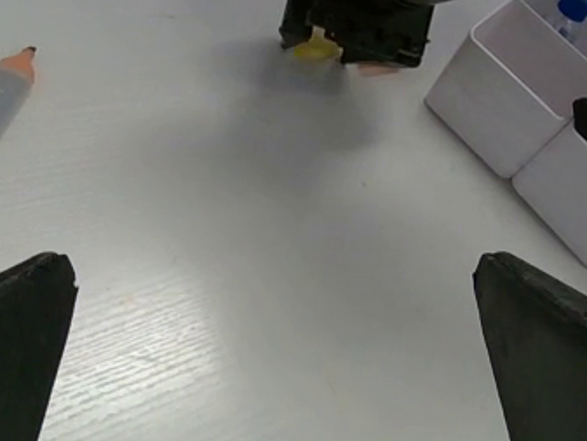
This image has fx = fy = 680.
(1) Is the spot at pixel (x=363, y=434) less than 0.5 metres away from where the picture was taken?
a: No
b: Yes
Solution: b
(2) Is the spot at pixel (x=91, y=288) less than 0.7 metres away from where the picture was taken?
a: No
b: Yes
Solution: b
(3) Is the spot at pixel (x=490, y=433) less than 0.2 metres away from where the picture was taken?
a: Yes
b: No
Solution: b
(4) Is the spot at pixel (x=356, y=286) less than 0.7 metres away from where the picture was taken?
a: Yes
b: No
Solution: a
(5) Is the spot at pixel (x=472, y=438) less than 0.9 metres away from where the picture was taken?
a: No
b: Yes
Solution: b
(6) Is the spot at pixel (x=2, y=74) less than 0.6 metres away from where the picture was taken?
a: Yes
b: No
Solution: a
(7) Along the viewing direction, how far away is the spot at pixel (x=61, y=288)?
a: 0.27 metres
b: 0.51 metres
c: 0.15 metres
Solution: c
